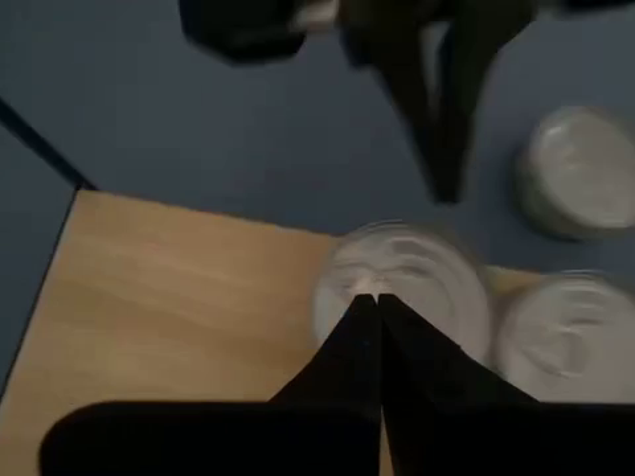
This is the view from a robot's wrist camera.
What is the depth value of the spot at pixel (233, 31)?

17.9 cm

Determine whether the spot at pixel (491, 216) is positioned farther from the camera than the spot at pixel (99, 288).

yes

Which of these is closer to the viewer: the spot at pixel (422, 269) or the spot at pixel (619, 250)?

the spot at pixel (422, 269)

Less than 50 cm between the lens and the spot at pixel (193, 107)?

yes

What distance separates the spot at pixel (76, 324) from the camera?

20.4 cm

